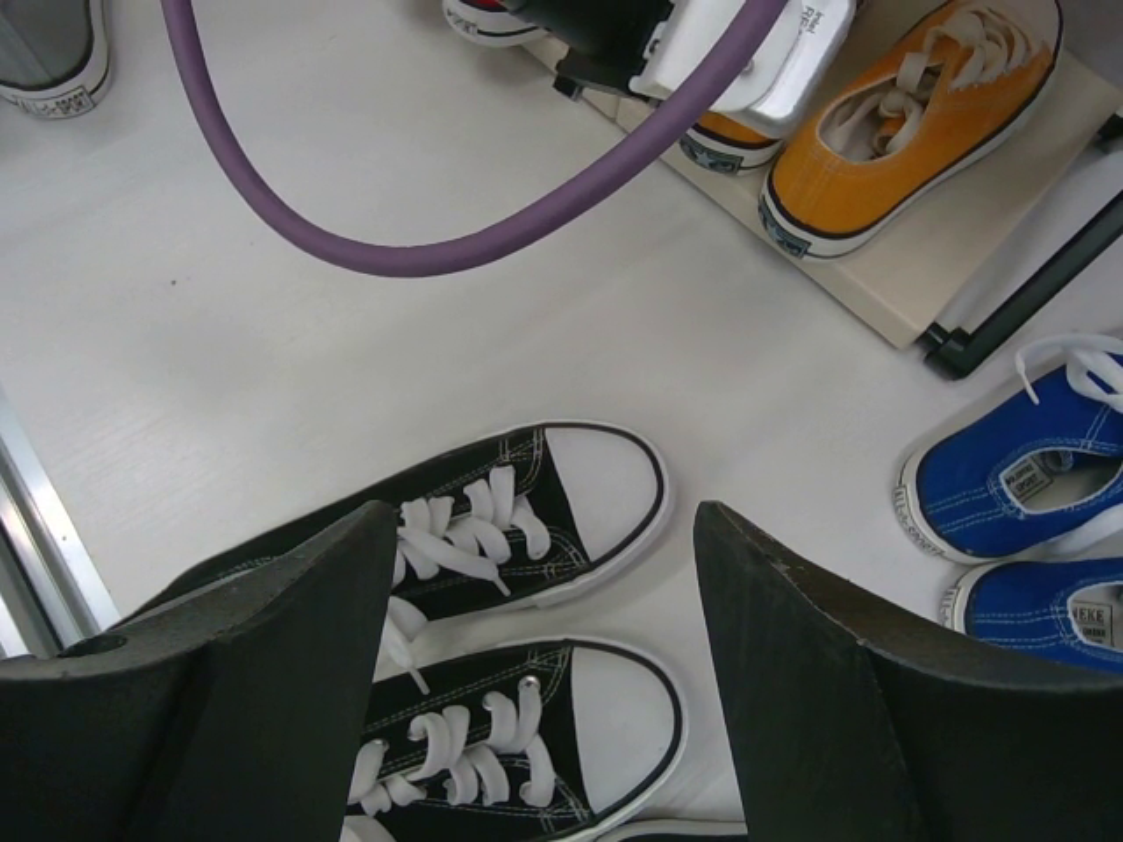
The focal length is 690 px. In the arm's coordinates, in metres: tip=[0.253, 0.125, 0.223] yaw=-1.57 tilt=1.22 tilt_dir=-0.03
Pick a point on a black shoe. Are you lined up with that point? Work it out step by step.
Black shoe: pixel (571, 727)
Where the gripper would land if lowered vertically: (520, 602)
Gap right in the picture ≈ 0.022 m
Gap up in the picture ≈ -0.053 m
Picture right, in the arm's axes = (cos(yaw), sin(yaw)) = (cos(-1.57), sin(-1.57)) = (0.001, -1.000)
Picture up, in the arm's axes = (-sin(yaw), cos(yaw)) = (1.000, 0.001)
Move = gap right × picture right + gap up × picture up = 0.022 × (0.001, -1.000) + (-0.053) × (1.000, 0.001) = (-0.053, -0.022) m
New position = tip + move = (0.253, 0.125) + (-0.053, -0.022) = (0.200, 0.103) m
Distance to move = √((-0.053)² + (-0.022)²) = 0.057 m
Lined up (within 0.02 m)? 0.057 ≥ 0.02, so no
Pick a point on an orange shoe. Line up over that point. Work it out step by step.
Orange shoe: pixel (960, 83)
Where the gripper would land if lowered vertically: (520, 602)
Gap right in the picture ≈ 0.221 m
Gap up in the picture ≈ 0.258 m
Picture right, in the arm's axes = (cos(yaw), sin(yaw)) = (cos(-1.57), sin(-1.57)) = (0.001, -1.000)
Picture up, in the arm's axes = (-sin(yaw), cos(yaw)) = (1.000, 0.001)
Move = gap right × picture right + gap up × picture up = 0.221 × (0.001, -1.000) + 0.258 × (1.000, 0.001) = (0.258, -0.221) m
New position = tip + move = (0.253, 0.125) + (0.258, -0.221) = (0.511, -0.096) m
Distance to move = √(0.258² + (-0.221)²) = 0.340 m
Already lined up (within 0.02 m)? 0.340 ≥ 0.02, so no
